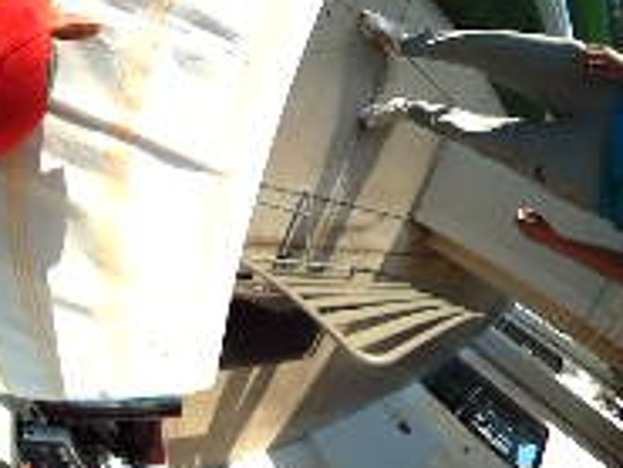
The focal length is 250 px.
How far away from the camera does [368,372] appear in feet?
7.848

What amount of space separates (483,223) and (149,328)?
1478 mm

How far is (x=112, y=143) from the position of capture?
111 millimetres

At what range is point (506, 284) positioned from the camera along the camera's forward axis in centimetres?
115.4

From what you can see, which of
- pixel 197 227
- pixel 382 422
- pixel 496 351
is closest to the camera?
pixel 197 227

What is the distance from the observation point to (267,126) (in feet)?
0.505

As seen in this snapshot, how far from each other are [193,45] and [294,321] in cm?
68.2

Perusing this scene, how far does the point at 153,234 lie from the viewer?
0.477ft

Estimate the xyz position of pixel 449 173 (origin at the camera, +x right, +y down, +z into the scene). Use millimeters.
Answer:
(831, -356, 1366)

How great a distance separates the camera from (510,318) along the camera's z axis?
17.477 feet

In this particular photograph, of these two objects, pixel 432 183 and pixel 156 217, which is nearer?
pixel 156 217

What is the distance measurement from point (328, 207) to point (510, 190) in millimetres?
964

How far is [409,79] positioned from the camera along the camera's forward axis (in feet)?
3.489

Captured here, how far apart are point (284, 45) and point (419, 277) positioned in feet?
7.007

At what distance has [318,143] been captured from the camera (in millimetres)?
985

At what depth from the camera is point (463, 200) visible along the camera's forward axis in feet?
4.268

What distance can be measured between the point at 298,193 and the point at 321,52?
0.577 meters

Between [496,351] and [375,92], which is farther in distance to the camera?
[496,351]

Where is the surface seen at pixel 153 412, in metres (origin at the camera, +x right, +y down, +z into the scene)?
(-0.239, 0.270, 0.294)

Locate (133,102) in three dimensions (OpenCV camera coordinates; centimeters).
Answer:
(-9.7, -6.8, 10.8)

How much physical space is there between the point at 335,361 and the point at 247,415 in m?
0.800

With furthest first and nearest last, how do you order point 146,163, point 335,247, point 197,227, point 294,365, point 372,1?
point 294,365 → point 335,247 → point 372,1 → point 197,227 → point 146,163
